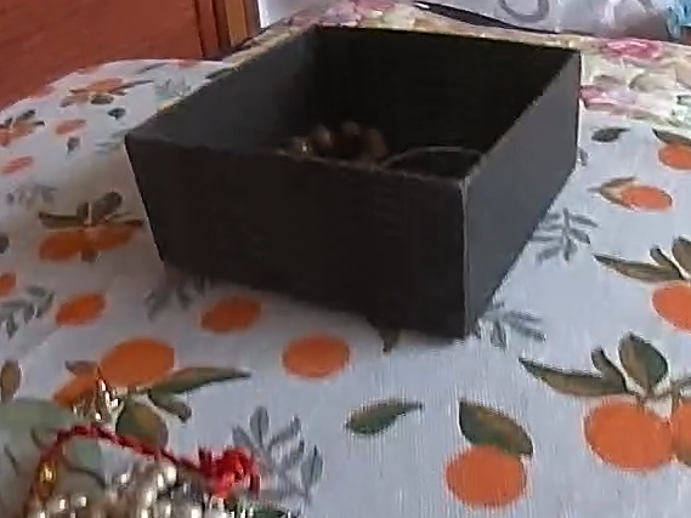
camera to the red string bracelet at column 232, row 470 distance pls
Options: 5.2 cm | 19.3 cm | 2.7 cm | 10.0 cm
19.3 cm
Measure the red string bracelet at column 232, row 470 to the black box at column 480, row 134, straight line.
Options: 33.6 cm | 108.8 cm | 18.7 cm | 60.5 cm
18.7 cm
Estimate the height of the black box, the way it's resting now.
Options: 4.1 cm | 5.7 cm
5.7 cm
